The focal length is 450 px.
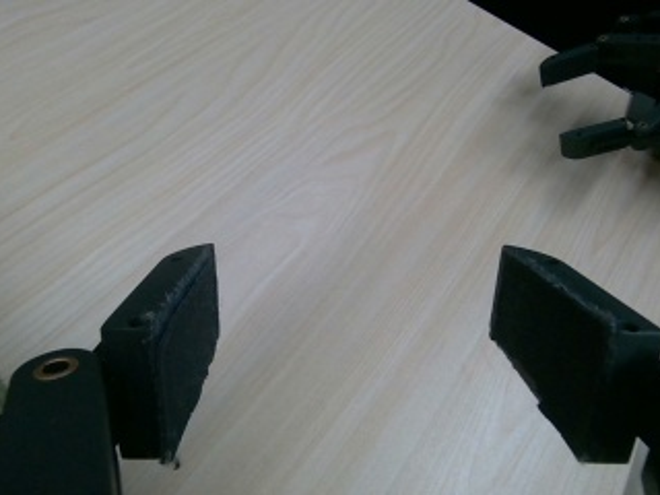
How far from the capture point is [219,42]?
14.37 inches

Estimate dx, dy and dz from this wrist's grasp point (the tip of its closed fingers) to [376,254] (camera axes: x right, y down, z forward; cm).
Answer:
(2.3, -0.3, 17.9)

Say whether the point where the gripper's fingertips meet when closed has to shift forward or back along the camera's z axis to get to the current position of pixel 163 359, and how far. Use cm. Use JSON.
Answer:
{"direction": "back", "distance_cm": 4.3}

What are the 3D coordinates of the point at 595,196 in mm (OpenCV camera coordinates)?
(206, -39, 352)

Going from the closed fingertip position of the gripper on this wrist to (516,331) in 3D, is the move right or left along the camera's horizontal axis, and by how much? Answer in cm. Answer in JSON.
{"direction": "right", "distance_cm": 3.2}

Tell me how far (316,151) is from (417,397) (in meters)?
0.18

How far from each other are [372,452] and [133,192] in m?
0.21

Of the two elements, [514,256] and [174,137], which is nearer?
[514,256]

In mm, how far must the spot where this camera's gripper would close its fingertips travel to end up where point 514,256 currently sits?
38

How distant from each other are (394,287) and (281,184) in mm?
104

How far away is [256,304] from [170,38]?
0.785 feet

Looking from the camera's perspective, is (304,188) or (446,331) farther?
(304,188)

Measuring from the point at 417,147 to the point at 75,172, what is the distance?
242mm

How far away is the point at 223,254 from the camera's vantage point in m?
0.27

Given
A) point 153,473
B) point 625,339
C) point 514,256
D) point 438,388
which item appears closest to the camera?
point 625,339

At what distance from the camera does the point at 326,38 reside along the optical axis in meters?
0.39

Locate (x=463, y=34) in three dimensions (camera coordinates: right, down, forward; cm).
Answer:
(12.7, -20.4, 43.0)

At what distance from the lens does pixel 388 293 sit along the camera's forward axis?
28.1 cm

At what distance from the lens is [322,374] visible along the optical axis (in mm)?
249

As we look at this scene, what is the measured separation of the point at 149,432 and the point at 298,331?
0.19m

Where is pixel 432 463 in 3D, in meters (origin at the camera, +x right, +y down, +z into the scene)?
(0.054, 0.114, 0.237)

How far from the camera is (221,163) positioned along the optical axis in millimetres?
306

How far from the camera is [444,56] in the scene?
1.341 feet

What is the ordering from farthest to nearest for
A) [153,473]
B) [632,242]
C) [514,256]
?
[632,242] → [153,473] → [514,256]

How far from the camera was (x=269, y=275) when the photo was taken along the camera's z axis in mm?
272

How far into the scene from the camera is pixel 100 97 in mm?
314

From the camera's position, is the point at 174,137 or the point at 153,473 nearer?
the point at 153,473
